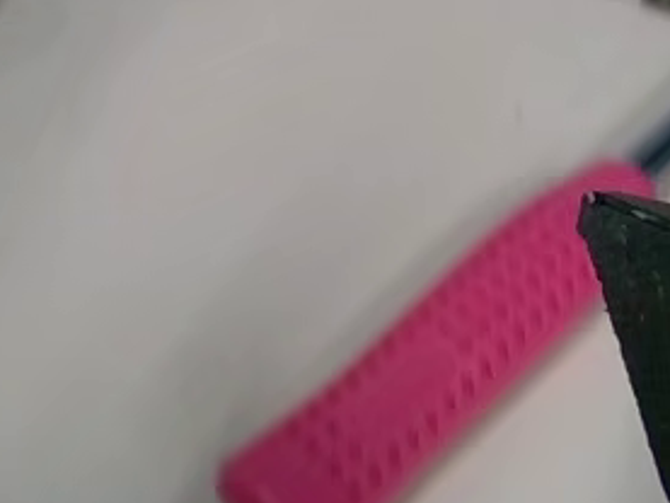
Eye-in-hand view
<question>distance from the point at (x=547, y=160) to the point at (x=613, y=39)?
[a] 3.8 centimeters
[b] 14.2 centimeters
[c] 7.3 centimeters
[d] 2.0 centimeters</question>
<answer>[a] 3.8 centimeters</answer>
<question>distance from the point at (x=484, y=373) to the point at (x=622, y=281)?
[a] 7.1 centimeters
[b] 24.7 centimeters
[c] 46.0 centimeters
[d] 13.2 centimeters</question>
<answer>[a] 7.1 centimeters</answer>
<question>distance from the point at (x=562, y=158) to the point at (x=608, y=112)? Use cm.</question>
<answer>1.6 centimeters</answer>
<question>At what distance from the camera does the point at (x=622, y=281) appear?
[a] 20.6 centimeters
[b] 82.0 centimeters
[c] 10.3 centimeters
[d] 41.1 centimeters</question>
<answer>[c] 10.3 centimeters</answer>
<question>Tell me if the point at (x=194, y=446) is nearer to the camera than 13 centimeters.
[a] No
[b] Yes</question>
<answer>[a] No</answer>
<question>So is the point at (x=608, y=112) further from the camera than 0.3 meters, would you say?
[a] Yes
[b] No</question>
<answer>[b] No</answer>
